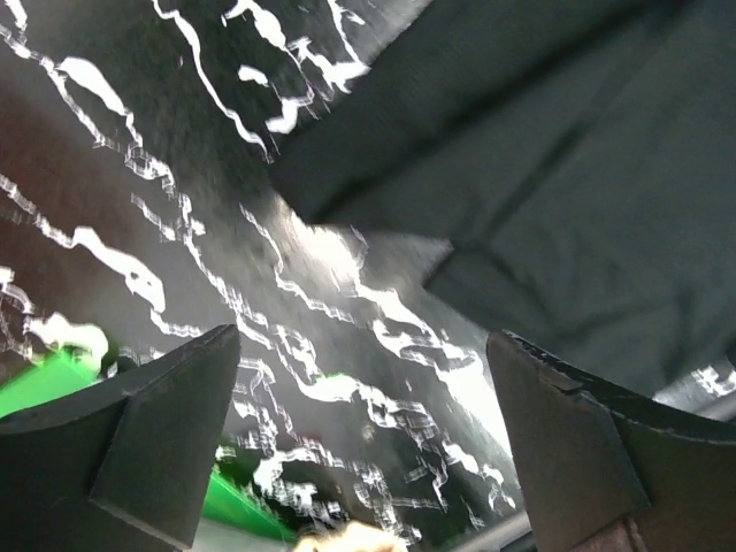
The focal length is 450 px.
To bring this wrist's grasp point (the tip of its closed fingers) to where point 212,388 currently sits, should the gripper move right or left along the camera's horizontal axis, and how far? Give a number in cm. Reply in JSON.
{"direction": "left", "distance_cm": 4.2}

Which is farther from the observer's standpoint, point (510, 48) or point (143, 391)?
point (510, 48)

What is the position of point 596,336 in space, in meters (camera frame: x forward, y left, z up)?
(0.258, -0.131, -0.032)

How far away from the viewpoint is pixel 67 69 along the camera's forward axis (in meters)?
0.177

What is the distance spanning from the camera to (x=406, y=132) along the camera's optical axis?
19.9 centimetres

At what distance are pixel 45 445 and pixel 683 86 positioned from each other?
9.41 inches

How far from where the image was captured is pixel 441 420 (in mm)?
282

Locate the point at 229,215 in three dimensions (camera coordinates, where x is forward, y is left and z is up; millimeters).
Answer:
(210, 66, 30)

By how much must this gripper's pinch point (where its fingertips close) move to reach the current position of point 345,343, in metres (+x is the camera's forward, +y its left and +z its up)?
(0.099, 0.011, -0.016)

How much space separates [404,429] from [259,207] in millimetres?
164

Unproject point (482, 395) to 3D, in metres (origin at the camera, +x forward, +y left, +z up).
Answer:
(0.275, -0.069, -0.071)

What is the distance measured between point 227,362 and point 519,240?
0.147 metres

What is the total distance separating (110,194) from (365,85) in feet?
0.405

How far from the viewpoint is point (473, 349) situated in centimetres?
25.8

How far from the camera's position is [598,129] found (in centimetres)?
19.2

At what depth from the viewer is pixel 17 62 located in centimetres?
17.4

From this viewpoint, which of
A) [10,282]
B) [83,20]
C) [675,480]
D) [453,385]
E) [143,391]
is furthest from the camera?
[453,385]

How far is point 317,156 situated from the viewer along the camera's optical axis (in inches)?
7.92

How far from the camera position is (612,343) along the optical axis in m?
0.261

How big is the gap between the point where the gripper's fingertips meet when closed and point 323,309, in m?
0.091

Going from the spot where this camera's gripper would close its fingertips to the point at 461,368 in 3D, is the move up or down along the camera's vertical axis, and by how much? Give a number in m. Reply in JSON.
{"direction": "down", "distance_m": 0.033}

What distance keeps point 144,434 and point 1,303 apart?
191 millimetres

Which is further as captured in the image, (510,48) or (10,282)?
(10,282)

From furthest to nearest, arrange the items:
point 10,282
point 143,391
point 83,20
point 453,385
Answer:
point 453,385 → point 10,282 → point 83,20 → point 143,391

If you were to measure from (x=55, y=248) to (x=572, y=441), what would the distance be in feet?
0.749

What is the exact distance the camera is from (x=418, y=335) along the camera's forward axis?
25.1 centimetres
